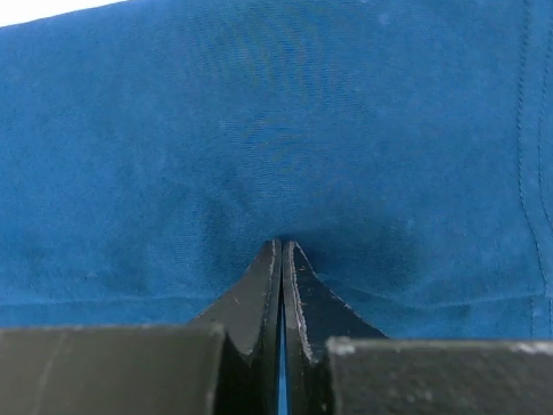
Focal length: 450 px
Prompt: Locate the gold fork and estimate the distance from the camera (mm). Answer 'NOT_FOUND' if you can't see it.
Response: NOT_FOUND

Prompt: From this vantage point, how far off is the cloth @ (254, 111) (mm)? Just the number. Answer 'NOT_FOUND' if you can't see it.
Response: 128

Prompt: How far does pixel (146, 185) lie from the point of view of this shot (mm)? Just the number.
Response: 140

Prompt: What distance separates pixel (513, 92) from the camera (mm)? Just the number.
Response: 118

